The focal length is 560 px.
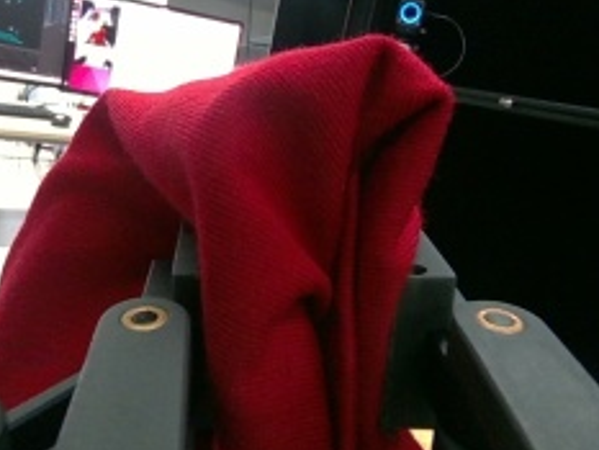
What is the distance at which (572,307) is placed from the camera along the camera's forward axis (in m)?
1.295

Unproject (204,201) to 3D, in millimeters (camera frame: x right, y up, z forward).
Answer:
(-13, 3, 73)

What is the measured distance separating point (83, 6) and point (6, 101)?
0.428 m

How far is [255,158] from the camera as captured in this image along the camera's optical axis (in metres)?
0.075

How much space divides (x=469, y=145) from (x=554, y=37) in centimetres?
31.2

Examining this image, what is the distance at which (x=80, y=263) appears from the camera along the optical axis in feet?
0.364

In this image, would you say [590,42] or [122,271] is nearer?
[122,271]

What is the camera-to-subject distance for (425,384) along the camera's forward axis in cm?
8.4

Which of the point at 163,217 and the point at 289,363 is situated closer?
the point at 289,363

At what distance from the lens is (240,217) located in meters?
0.073

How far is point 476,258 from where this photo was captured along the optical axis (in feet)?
4.831

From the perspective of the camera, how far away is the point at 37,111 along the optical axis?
1.692 meters

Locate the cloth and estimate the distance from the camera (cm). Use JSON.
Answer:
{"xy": [263, 248], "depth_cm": 7.4}

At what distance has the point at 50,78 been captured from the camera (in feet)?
6.017

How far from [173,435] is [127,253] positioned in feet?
0.208

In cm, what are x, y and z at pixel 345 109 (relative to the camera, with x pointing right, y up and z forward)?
(0.6, 1.5, 7.4)

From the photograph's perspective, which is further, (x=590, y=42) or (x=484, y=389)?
(x=590, y=42)
